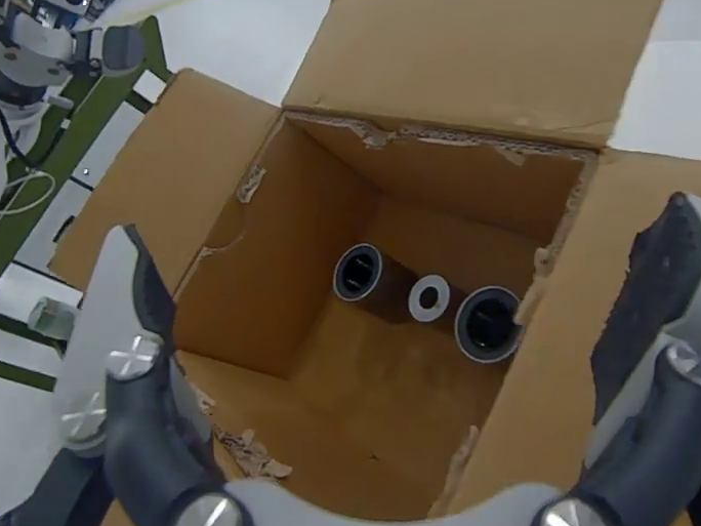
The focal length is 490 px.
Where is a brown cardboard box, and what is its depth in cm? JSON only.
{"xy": [448, 118], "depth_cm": 30.0}
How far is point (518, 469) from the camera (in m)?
0.186
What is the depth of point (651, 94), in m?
0.412
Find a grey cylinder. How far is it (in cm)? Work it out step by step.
Pixel: (370, 280)
Opposite edges: (365, 310), (389, 256)
Apparent span = √((389 − 365)² + (310 − 256)²) = 59 px
Actual span ≈ 4.7 cm
Distance from the camera = focal length × actual span ÷ apparent span = 490 × 4.7 ÷ 59 = 39.0 cm
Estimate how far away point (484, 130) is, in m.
0.281
